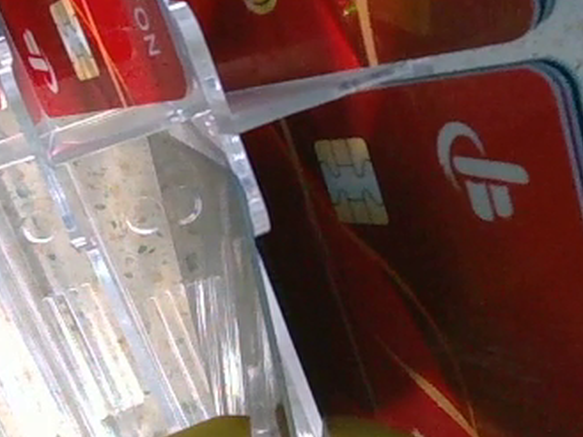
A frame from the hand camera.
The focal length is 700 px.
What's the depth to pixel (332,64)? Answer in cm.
7.6
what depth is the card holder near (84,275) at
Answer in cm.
16.4
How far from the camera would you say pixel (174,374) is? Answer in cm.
17.5
